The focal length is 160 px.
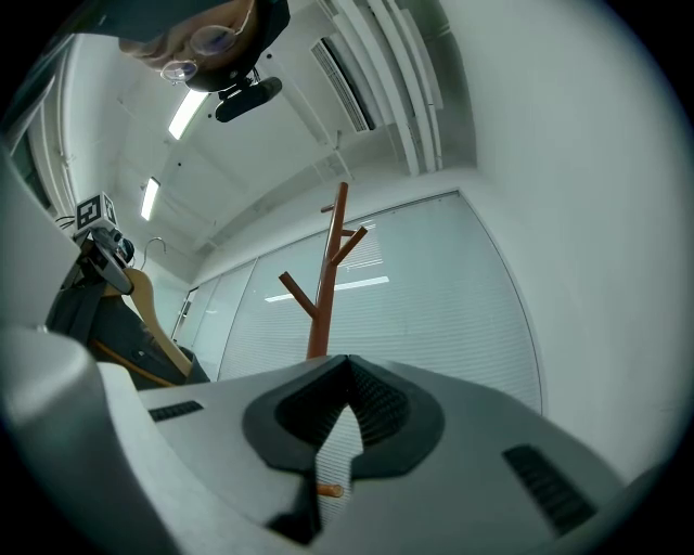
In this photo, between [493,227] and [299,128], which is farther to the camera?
[299,128]

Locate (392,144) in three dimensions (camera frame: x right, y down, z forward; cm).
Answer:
(49.4, -145.7, 150.9)

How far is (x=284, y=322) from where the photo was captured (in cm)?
108.5

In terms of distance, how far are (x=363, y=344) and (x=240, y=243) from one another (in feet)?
8.244

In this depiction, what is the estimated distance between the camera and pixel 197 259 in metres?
3.042

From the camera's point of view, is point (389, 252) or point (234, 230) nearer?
point (389, 252)

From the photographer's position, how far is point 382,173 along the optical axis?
5.024 ft

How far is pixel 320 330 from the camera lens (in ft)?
0.856

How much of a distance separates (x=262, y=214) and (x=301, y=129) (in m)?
1.433

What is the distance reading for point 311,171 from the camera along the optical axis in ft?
6.134

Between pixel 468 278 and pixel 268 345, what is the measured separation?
1.315 meters

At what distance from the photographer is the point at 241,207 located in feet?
7.459

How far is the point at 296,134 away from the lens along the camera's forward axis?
1493 millimetres

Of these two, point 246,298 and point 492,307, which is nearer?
point 492,307

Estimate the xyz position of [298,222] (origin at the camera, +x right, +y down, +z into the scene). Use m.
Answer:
(-0.542, -0.583, 1.730)

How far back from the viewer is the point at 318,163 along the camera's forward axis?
177.4 cm

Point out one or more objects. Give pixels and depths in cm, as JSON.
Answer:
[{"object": "rack", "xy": [325, 284], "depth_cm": 30.0}]

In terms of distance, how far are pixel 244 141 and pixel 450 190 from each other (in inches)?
91.54
